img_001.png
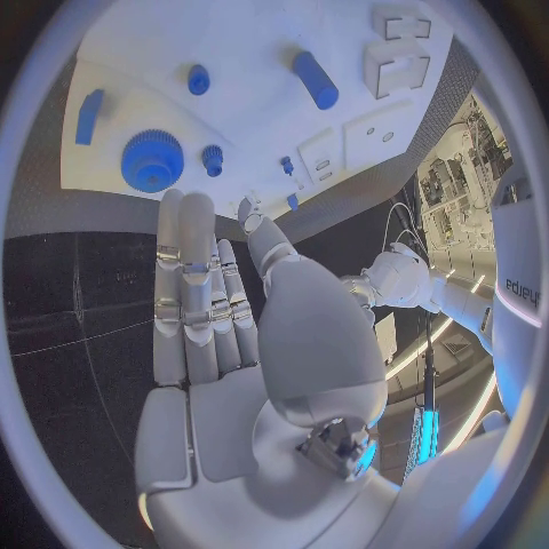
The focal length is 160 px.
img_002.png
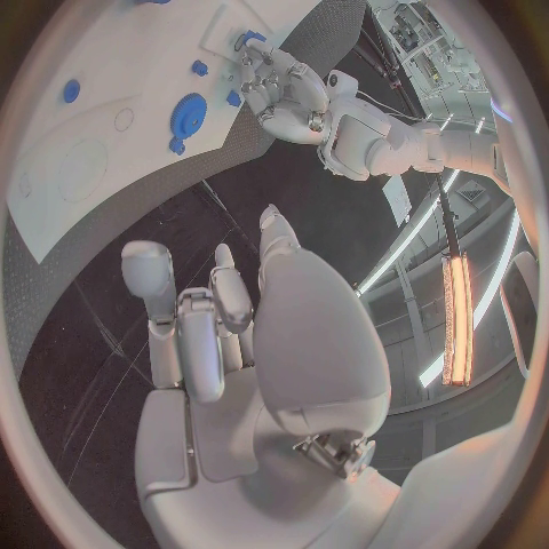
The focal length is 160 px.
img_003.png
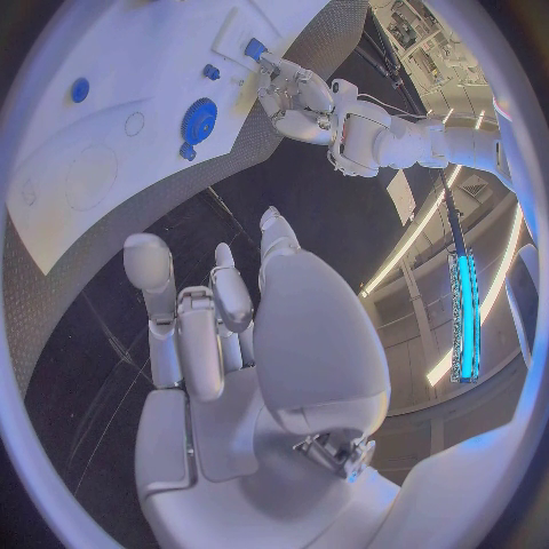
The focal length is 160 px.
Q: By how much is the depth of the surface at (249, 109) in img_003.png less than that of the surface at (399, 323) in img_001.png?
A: 74.4 cm.
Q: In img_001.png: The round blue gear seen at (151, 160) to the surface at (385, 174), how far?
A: 47.9 cm.
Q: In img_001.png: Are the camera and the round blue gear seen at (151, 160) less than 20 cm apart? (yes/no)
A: Yes.
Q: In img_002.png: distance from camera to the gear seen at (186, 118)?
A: 15.2 cm.
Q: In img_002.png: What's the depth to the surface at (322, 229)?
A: 102.0 cm.
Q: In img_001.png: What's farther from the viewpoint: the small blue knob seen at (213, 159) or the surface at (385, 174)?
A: The surface at (385, 174).
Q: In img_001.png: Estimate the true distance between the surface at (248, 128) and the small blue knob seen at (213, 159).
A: 4.3 cm.
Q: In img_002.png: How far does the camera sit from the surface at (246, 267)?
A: 100.1 cm.
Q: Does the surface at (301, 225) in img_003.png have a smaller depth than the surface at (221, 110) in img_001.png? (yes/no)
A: No.
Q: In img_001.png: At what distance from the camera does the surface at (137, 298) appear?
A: 48.7 cm.
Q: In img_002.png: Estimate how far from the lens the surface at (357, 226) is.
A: 99.1 cm.
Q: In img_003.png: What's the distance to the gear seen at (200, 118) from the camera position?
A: 15.5 cm.
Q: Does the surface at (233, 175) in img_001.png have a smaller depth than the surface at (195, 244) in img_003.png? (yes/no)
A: Yes.
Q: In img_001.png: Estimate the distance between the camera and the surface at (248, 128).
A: 12.5 cm.
